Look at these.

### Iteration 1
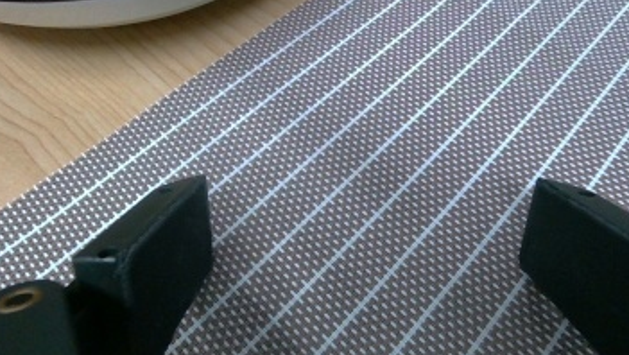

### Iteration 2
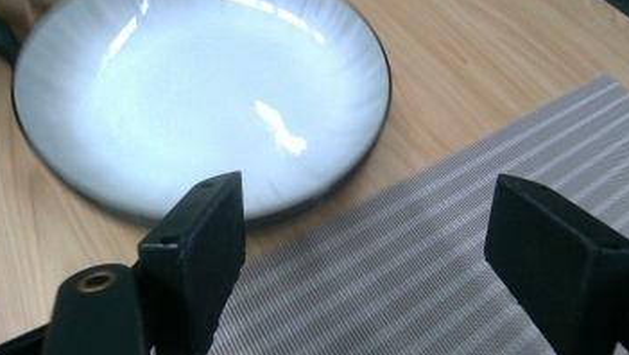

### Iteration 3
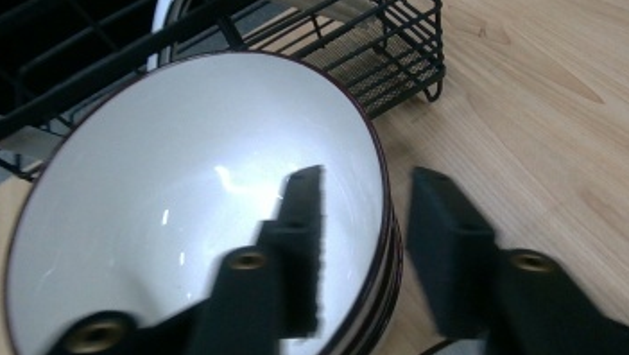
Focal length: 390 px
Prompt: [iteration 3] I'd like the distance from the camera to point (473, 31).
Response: 0.278 meters

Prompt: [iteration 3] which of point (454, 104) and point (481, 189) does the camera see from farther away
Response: point (454, 104)

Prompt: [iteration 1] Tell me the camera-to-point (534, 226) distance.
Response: 0.082 meters

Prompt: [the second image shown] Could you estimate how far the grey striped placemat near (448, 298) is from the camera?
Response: 0.192 meters

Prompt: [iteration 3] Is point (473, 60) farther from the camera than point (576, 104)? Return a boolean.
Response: true

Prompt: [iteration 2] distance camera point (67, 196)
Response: 0.202 meters

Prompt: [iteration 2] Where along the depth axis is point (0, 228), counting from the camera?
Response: 0.190 meters

